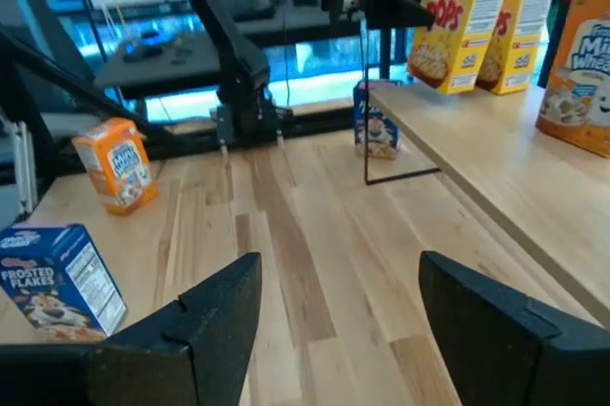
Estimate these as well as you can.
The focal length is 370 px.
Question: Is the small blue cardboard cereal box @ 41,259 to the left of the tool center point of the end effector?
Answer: yes

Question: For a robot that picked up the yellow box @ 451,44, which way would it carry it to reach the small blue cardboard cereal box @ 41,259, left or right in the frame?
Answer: left

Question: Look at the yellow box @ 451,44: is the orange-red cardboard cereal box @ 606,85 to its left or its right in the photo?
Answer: right

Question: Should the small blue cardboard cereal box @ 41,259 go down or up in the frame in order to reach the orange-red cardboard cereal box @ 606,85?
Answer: up

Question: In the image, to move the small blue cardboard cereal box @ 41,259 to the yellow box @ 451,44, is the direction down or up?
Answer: up

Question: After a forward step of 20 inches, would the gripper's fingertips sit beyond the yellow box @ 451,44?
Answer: yes

